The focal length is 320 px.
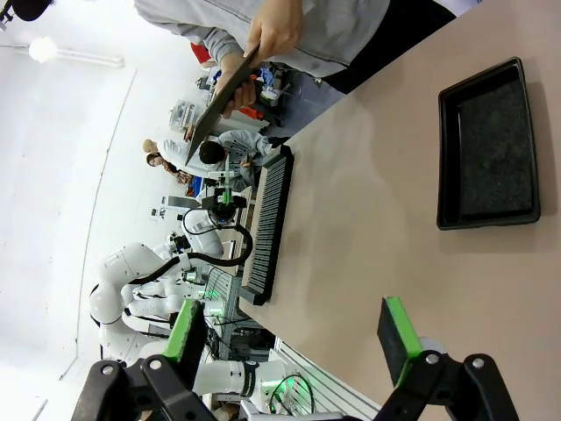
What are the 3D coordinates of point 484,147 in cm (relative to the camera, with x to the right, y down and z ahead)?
(23.8, -8.2, 31.2)

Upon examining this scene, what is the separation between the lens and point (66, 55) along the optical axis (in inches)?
175.47

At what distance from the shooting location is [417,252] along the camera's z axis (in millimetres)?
404

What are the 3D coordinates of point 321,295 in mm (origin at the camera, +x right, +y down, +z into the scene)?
(80, 159, 628)

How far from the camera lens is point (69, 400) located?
3036 millimetres

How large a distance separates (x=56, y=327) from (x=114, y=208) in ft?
7.809

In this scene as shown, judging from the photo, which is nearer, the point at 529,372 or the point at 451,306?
the point at 529,372

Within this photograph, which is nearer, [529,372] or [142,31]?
[529,372]

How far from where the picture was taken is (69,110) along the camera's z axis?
4.520 meters

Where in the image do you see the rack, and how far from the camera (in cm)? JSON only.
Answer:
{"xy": [267, 224], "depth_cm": 97.3}

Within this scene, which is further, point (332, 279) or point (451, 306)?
point (332, 279)

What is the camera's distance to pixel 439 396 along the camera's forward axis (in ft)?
0.286

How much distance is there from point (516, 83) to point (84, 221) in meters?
5.643

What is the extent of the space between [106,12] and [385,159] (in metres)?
5.381

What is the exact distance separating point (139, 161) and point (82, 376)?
3.782 metres

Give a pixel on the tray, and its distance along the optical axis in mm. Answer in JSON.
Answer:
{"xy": [486, 145], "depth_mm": 309}

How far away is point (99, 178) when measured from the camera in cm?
475.9

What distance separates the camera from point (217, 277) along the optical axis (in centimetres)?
249.8

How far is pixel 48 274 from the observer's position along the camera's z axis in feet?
13.841
